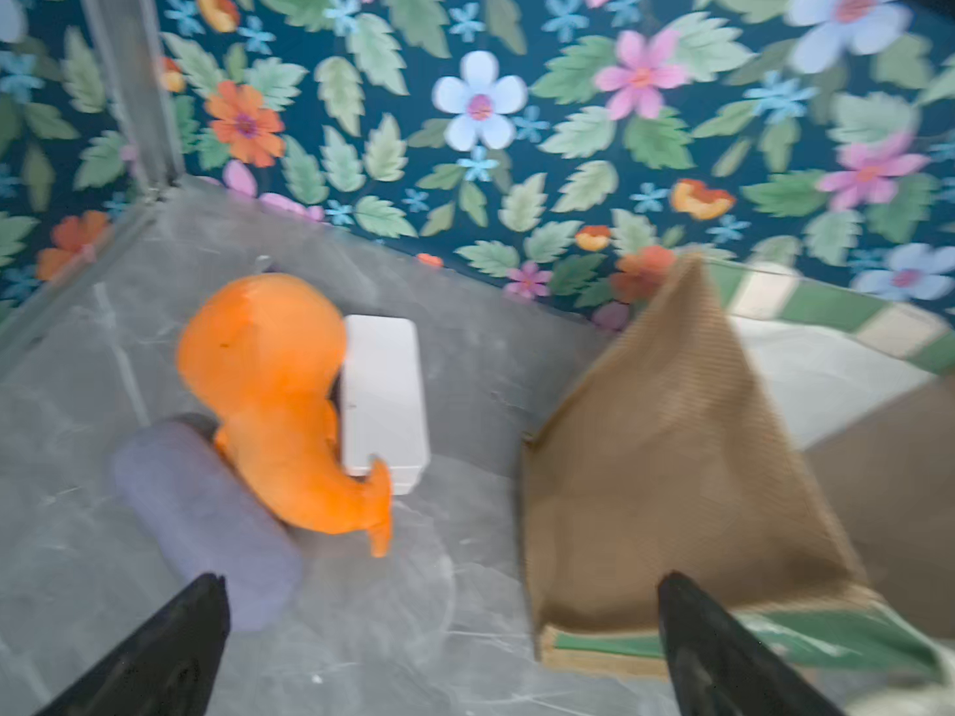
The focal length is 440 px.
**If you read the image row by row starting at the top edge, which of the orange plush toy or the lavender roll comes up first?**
The orange plush toy

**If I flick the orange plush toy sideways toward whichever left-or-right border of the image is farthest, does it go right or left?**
Right

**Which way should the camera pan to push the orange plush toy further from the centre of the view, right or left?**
Right

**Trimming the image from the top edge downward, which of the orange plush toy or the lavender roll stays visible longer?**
The lavender roll

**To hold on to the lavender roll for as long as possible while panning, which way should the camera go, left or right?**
Left

